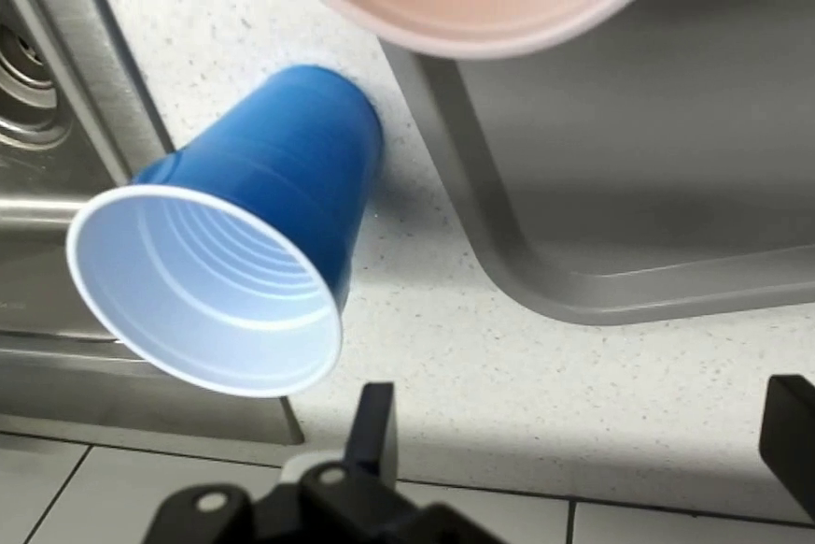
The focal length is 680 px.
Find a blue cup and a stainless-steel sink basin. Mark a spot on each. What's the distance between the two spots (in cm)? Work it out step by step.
Blue cup: pixel (210, 249), depth ≈ 27.1 cm
Stainless-steel sink basin: pixel (3, 120), depth ≈ 52.7 cm
Difference in the image plane ≈ 28.3 cm
Depth difference = 52.7 - 27.1 = 25.6 cm
Distance = √(difference in the image plane² + depth difference²) = √(28.3² + 25.6²) = 38.2 cm
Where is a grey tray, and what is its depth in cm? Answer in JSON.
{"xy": [746, 155], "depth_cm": 27.3}
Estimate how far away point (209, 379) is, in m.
0.261
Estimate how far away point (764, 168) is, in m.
0.275
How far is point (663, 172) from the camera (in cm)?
28.6
